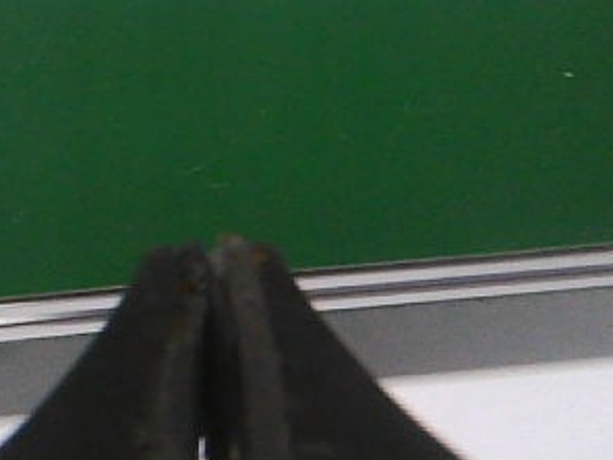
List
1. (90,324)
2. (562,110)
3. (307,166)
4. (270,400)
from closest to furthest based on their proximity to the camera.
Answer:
1. (270,400)
2. (90,324)
3. (307,166)
4. (562,110)

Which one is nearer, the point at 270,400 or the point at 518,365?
the point at 270,400

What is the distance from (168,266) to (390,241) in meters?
0.218

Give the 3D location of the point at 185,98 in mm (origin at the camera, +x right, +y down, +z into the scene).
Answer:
(-41, -45, 346)

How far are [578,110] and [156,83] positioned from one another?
0.479 feet

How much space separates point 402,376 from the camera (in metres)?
0.371

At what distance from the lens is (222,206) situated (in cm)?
32.0

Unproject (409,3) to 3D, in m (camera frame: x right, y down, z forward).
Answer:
(0.039, -0.086, 0.384)

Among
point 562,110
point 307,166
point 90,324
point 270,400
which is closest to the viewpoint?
point 270,400

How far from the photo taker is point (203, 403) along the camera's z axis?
0.101m

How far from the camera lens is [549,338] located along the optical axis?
38.5 cm

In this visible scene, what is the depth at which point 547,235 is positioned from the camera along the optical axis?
0.326m

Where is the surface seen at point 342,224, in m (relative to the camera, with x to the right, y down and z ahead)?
(0.011, -0.002, 0.321)

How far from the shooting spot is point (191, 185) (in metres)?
0.324

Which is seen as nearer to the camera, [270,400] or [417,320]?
[270,400]

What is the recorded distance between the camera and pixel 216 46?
36.2cm

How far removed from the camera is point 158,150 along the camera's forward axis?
1.086ft

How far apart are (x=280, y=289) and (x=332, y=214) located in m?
0.222

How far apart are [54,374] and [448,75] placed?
0.566 ft

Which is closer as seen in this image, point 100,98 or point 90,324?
point 90,324

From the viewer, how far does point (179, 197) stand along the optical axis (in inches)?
12.61

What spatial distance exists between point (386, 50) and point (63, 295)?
0.149 meters
